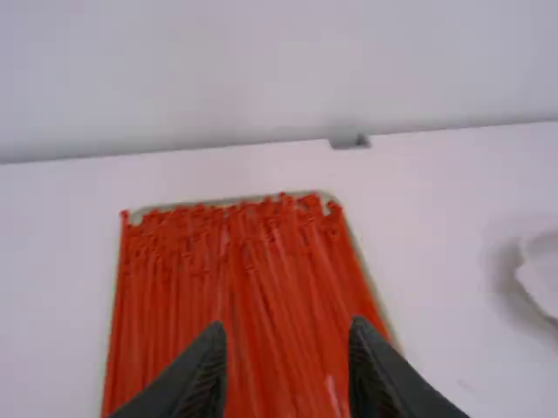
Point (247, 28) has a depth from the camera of 416 mm.
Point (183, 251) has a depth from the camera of 369 mm.
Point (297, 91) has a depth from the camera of 493 mm.
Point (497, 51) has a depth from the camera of 521 mm.
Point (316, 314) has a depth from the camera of 331 mm.
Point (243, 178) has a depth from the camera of 467 mm.
